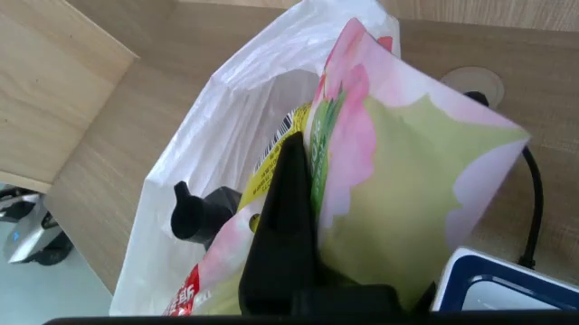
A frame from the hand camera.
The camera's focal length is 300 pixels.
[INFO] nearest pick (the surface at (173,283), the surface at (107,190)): the surface at (173,283)
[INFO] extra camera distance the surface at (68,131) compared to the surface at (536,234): 32.1 centimetres
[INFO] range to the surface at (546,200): 22.1 centimetres
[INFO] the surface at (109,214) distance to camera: 42.5 centimetres
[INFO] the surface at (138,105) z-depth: 50.8 centimetres
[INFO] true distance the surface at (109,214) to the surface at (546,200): 49.8 centimetres
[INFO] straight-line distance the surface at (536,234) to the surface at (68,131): 67.3 centimetres
